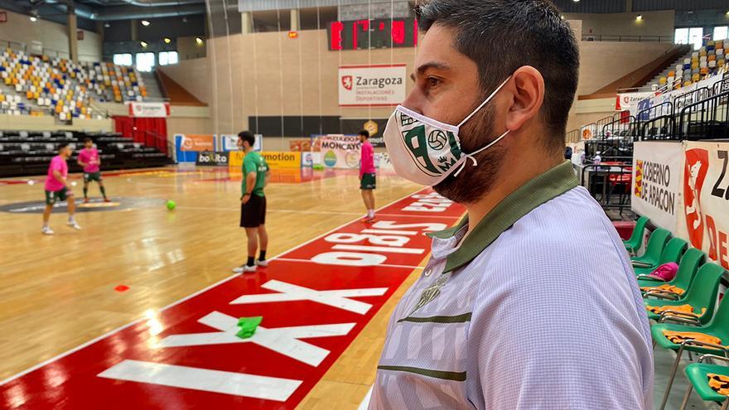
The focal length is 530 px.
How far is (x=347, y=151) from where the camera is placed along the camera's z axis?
91.8 feet

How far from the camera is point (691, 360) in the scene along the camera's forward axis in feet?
13.6

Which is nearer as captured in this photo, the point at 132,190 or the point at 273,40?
the point at 132,190

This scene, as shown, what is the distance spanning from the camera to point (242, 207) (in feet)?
22.6

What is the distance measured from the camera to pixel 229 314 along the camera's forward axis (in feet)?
17.6

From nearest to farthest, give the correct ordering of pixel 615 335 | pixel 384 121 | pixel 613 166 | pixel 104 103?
1. pixel 615 335
2. pixel 613 166
3. pixel 384 121
4. pixel 104 103

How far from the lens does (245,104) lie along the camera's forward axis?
31438mm

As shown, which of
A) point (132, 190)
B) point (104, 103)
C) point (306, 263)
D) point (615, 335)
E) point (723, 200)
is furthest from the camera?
point (104, 103)

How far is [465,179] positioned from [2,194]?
18741mm

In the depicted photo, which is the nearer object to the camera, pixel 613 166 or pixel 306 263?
pixel 306 263

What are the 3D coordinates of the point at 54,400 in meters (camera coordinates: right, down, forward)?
(-2.10, 1.32, 3.60)

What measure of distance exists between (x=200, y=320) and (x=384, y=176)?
1822 centimetres

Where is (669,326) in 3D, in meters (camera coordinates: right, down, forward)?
(2.02, 0.80, 3.52)

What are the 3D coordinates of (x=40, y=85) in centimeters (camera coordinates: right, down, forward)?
(-1817, -668, 2986)

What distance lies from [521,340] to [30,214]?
1380cm

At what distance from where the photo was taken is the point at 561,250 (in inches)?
28.6

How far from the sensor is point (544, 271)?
0.71 metres

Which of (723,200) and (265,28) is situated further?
(265,28)

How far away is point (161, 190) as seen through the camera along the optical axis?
17.5 metres

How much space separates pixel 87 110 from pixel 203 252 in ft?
89.5

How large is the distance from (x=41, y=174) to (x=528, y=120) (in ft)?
89.2

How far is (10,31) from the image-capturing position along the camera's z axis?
3394cm

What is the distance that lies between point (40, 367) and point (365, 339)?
2588 millimetres
